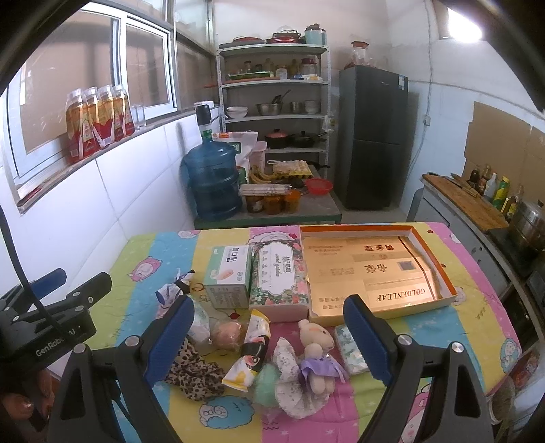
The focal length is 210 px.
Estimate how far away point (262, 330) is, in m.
0.260
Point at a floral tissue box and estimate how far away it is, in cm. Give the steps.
Pixel: (279, 292)
Opposite edges: (251, 280), (306, 280)
Size in the image = 306 − 251 = 55 px
Actual size ≈ 8.4 cm
Depth = focal length × actual size ÷ size in the image = 210 × 8.4 ÷ 55 = 32.1 cm
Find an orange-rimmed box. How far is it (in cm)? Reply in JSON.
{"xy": [383, 263], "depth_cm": 38.7}
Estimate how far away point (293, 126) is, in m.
2.009
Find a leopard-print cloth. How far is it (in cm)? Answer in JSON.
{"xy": [197, 377], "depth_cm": 22.5}
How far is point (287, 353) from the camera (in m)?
0.226
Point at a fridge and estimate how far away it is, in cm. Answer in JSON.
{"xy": [371, 94], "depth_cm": 135.5}
